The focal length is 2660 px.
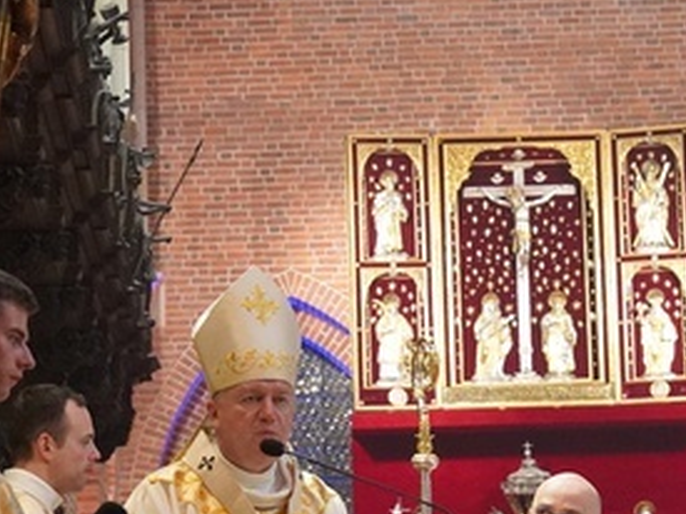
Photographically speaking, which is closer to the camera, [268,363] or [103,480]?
[268,363]

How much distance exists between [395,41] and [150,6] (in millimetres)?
2157

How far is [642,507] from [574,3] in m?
4.83

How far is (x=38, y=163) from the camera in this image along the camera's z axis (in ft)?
39.5

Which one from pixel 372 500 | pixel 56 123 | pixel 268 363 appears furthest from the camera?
pixel 372 500

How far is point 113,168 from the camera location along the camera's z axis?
1408 cm

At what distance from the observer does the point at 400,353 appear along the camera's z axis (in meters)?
21.6

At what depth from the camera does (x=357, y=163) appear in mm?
22245

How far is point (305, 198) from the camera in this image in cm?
2282

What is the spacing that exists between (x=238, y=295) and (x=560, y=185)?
15.8 m

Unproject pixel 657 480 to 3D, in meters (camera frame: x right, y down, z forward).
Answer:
(2.52, 1.79, 21.29)

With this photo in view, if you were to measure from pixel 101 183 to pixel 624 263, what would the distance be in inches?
360

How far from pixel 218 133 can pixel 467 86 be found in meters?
2.19

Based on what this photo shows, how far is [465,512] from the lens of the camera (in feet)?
69.5

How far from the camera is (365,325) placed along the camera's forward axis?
865 inches

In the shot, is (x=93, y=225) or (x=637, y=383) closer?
(x=93, y=225)

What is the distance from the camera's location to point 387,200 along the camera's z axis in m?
22.1

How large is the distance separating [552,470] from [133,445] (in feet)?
11.8

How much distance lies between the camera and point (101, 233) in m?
14.2

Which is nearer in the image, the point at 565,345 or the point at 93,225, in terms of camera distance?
the point at 93,225

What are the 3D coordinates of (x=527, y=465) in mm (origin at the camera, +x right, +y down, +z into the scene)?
(1412, 1593, 20310)

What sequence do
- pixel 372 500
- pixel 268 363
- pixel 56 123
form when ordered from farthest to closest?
pixel 372 500 > pixel 56 123 > pixel 268 363

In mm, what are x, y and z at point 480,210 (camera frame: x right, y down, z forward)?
(1144, -384, 22192)
